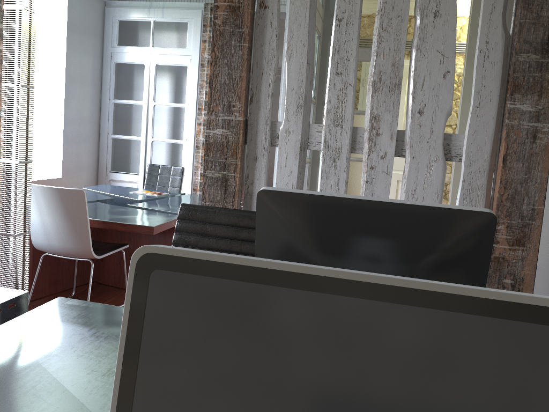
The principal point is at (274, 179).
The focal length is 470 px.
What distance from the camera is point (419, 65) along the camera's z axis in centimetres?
202

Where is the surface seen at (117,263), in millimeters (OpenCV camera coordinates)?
(-1271, 682, 3847)

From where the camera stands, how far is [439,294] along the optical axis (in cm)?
39

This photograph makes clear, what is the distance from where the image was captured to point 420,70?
202 centimetres

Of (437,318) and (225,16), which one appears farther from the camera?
(225,16)

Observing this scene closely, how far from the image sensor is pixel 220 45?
215cm

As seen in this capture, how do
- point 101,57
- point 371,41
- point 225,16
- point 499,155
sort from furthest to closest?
point 101,57 → point 371,41 → point 225,16 → point 499,155

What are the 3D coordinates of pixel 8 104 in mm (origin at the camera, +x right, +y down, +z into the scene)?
(-1395, -393, 2488)

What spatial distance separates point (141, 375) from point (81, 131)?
18.3ft

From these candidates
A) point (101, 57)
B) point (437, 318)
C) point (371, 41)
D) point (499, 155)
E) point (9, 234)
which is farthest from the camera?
point (101, 57)

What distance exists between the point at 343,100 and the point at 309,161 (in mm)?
1335

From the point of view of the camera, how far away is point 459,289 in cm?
39

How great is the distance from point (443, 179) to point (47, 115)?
15.1 feet

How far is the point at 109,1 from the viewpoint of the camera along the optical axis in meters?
5.75

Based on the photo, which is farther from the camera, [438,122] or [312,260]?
[438,122]

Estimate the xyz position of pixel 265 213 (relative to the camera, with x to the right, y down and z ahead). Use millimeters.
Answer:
(-19, 73, 1020)

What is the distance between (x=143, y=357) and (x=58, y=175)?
5.35 meters

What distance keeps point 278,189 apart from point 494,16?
145cm

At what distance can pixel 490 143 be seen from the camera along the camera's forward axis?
1.98 m

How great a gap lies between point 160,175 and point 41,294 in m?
1.92

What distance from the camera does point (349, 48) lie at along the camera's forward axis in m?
2.07

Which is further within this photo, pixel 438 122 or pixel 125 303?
pixel 438 122

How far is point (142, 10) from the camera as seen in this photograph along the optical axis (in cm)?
563
